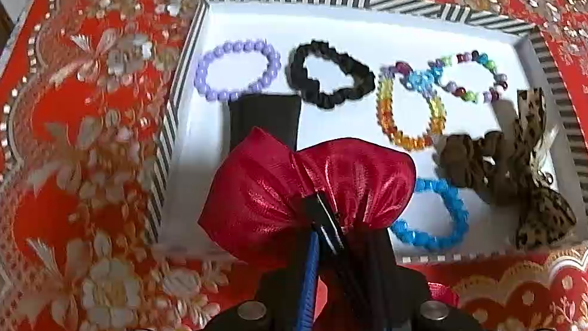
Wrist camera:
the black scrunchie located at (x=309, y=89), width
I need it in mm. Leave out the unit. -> 66
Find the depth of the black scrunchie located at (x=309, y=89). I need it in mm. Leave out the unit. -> 285
